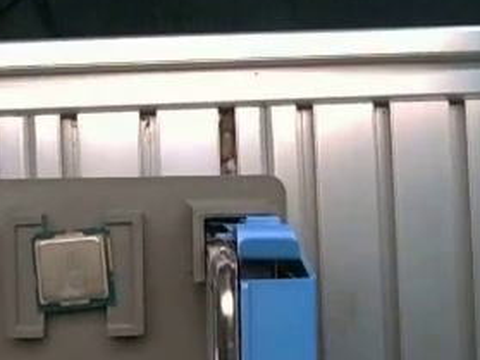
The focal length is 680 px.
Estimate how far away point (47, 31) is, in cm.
117.1
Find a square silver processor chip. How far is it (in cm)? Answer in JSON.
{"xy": [73, 264], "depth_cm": 31.9}
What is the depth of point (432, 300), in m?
0.348
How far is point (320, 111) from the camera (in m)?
0.348
